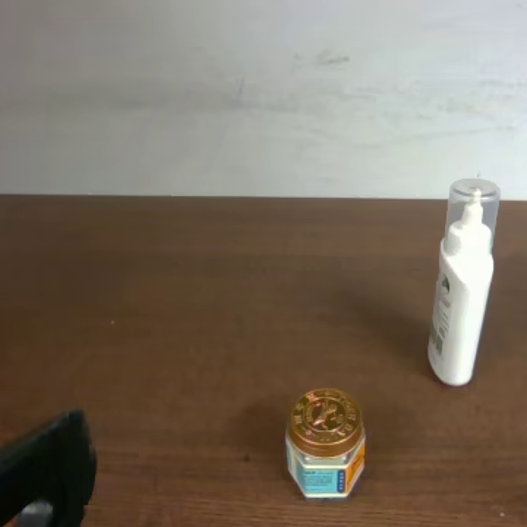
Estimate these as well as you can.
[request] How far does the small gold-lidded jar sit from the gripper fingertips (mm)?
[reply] 163 millimeters
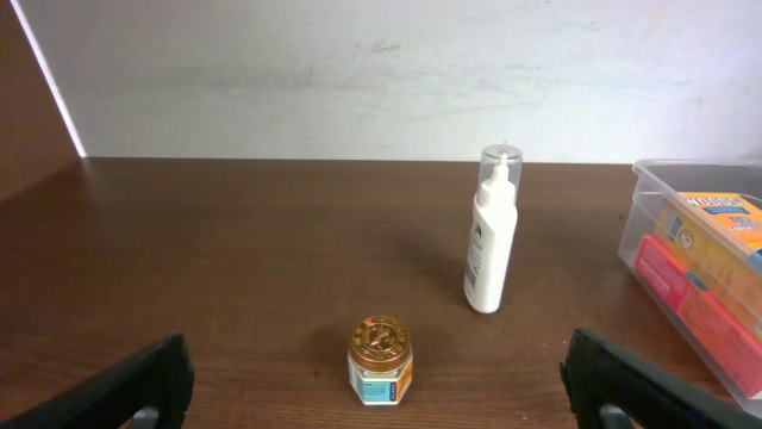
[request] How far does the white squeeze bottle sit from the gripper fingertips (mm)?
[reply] 221 millimeters
